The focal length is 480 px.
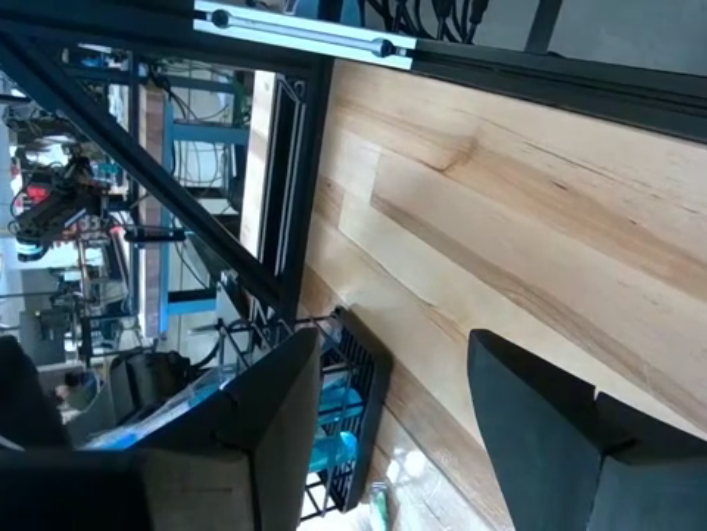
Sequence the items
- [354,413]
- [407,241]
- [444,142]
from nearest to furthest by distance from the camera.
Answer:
[444,142], [407,241], [354,413]

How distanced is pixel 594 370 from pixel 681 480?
18.0cm

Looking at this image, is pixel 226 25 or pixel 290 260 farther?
pixel 290 260

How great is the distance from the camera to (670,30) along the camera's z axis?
0.607 feet

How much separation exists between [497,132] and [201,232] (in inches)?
9.96

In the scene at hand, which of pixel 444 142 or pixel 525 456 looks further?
pixel 444 142

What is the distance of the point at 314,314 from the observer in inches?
17.57

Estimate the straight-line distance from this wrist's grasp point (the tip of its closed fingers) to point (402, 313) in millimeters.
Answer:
222

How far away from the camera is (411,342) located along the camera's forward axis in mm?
323

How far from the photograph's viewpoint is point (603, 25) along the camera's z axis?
0.690ft

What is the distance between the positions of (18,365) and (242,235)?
346 mm

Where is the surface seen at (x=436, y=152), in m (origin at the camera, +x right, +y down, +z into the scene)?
(0.050, -0.068, 0.288)

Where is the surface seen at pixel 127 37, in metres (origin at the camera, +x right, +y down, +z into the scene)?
(-0.148, -0.149, 0.314)

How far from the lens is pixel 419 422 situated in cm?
32.2

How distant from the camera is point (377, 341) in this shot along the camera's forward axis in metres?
0.357

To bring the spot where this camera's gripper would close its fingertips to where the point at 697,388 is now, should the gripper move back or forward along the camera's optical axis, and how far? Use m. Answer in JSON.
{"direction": "forward", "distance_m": 0.062}

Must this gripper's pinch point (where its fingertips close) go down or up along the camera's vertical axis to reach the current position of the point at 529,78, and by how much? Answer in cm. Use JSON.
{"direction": "up", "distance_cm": 10.9}

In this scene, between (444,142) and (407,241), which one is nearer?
(444,142)

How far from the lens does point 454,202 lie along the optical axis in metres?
0.278

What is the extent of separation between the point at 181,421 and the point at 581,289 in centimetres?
19.2

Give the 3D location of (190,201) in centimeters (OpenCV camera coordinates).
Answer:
(-12.9, -5.1, 38.2)

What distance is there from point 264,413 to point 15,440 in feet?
0.884

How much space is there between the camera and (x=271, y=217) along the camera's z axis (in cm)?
46.9

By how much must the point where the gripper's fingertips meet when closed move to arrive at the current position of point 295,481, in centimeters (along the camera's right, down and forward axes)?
(-2.1, 1.3, -3.6)

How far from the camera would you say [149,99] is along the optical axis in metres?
1.186

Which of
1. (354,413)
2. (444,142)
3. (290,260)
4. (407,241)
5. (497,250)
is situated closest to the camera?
(497,250)

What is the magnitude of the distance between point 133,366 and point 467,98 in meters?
0.404
